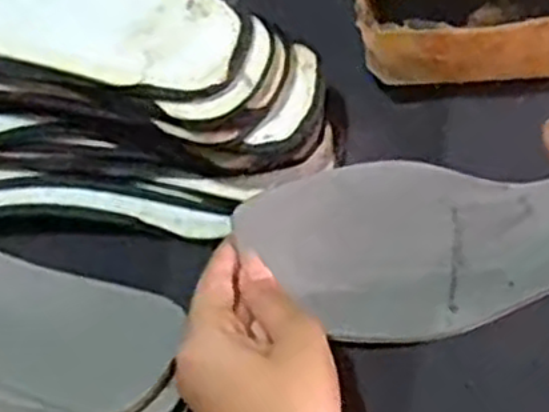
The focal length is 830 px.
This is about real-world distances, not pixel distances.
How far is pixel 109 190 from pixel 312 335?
0.14 meters

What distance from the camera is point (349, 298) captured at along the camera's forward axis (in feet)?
1.29

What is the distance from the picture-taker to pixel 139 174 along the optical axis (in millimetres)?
432

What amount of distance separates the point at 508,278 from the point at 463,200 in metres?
0.04

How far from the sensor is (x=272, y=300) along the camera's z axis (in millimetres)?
371

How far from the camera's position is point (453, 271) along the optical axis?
39.1 centimetres

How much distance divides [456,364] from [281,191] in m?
0.12

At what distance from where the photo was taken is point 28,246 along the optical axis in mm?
463

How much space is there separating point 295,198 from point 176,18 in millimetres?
98

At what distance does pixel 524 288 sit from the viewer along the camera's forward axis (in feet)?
1.25

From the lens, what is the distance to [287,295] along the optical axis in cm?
37.6

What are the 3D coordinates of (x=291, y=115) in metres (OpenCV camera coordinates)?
(0.009, -0.042, 0.387)

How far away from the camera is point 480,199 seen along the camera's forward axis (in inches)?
15.72

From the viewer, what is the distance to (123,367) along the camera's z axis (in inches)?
15.10

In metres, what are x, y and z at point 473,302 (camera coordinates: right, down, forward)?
(0.094, 0.046, 0.385)

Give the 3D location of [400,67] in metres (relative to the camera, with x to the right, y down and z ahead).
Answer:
(0.062, -0.068, 0.403)
